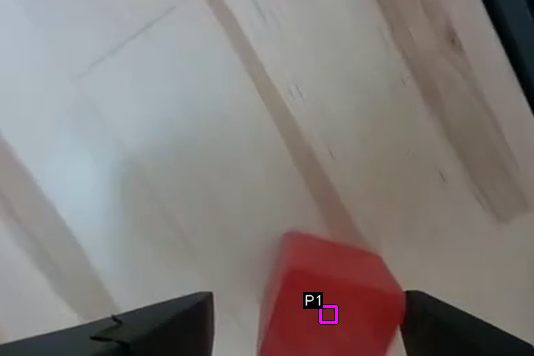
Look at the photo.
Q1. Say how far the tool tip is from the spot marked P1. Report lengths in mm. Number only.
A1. 12

